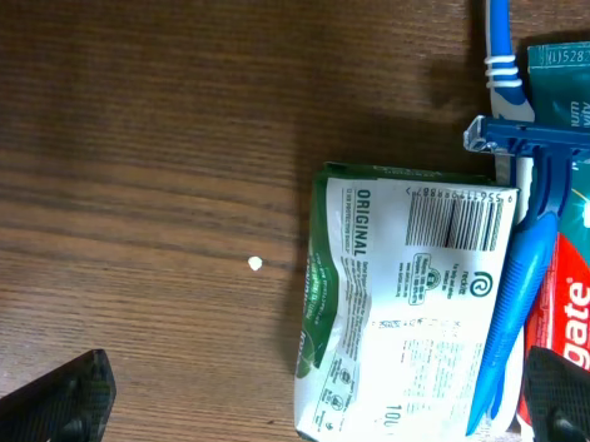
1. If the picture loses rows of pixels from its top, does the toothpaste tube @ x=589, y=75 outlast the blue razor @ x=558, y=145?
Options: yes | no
no
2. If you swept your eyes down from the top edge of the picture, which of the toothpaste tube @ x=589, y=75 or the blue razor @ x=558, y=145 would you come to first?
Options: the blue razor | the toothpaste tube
the toothpaste tube
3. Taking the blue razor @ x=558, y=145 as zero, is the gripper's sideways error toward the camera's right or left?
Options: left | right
left
